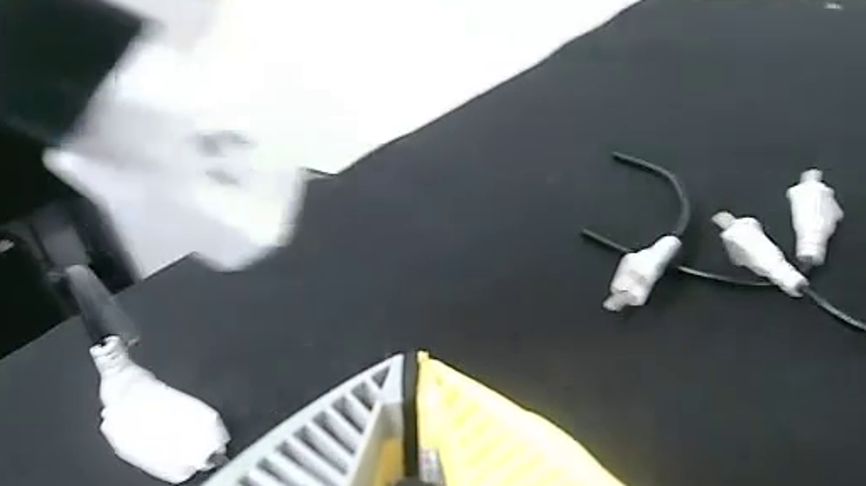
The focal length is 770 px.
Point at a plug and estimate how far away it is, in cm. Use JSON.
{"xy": [640, 269], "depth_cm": 34.3}
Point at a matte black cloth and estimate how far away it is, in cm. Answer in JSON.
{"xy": [828, 463], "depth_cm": 25.6}
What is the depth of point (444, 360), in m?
0.344
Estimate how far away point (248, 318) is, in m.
0.410
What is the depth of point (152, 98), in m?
0.171
